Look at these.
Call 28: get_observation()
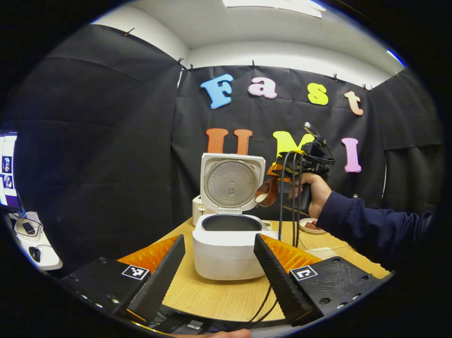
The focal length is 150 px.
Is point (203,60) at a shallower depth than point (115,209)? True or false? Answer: False
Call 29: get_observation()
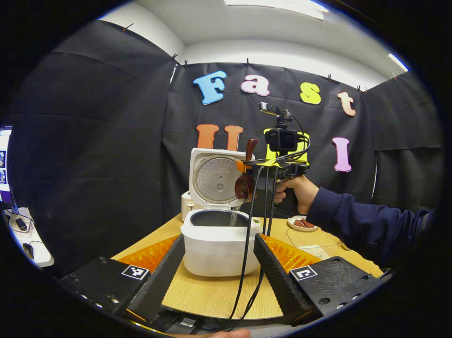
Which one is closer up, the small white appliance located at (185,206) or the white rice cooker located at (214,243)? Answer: The white rice cooker
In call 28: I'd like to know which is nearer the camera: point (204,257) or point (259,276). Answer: Point (204,257)
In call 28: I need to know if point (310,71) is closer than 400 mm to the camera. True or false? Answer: False
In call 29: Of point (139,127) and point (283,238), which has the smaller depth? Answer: Point (283,238)
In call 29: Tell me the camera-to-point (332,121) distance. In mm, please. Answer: 856 mm
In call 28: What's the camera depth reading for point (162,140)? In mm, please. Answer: 853 mm
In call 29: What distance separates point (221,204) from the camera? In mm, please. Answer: 537 mm
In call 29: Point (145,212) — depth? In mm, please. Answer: 791 mm
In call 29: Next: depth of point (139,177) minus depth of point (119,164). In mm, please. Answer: 122 mm
